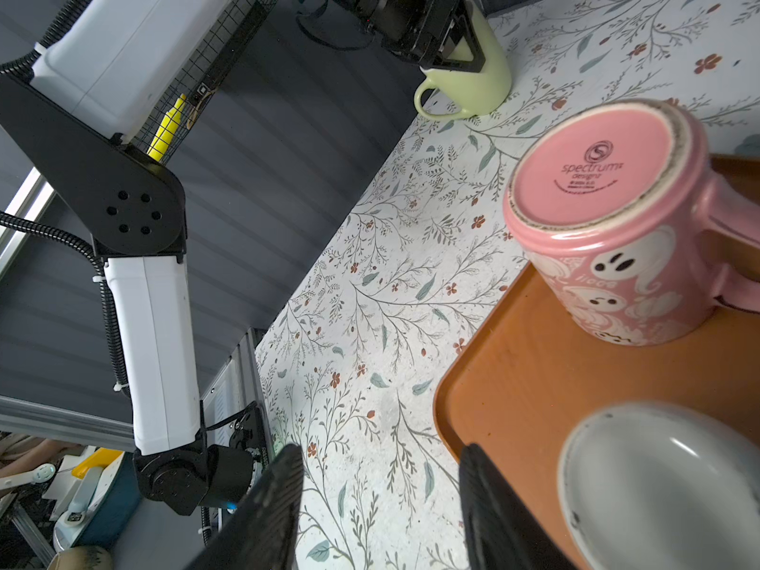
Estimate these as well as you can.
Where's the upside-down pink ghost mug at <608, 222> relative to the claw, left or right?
Right, I think.

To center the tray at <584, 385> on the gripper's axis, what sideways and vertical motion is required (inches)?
The in-plane displacement from the gripper axis to the tray at <584, 385> amounts to 5.5 in right and 2.8 in down.

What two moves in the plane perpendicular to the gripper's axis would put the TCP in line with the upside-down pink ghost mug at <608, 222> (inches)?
Move the gripper 3.8 in right and 1.8 in up.

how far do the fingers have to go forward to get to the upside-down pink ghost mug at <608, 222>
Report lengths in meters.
Close to 0.067 m.

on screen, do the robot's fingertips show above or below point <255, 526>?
The robot's fingertips appear above point <255, 526> in the camera image.

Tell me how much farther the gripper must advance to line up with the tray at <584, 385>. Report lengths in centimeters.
It's 9.9 cm.

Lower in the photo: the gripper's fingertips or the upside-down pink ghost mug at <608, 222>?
In the photo, the gripper's fingertips appear lower than the upside-down pink ghost mug at <608, 222>.

